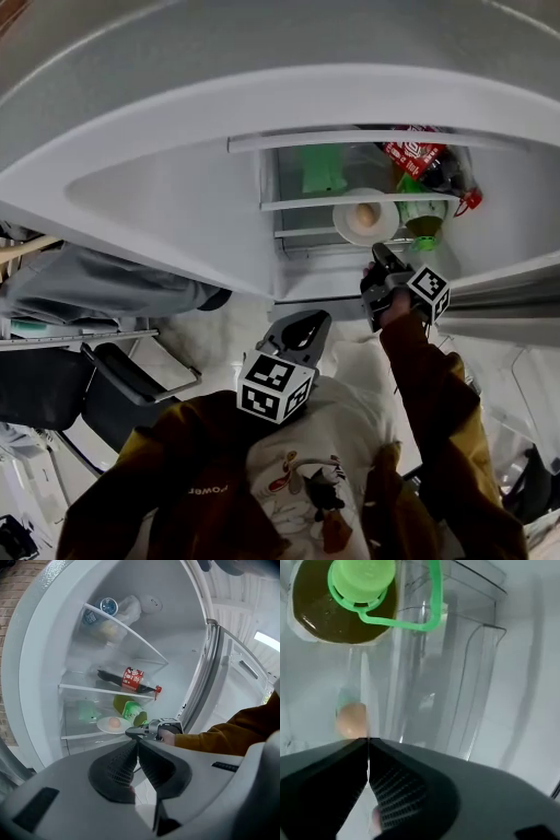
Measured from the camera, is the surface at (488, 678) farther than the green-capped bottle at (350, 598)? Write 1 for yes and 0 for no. 1
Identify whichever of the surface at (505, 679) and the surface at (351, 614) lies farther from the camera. the surface at (505, 679)
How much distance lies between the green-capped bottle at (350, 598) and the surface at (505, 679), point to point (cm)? 21.2 cm
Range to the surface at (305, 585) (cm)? 7.0 cm
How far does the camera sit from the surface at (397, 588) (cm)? 11.7 cm
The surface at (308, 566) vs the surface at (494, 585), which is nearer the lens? the surface at (308, 566)
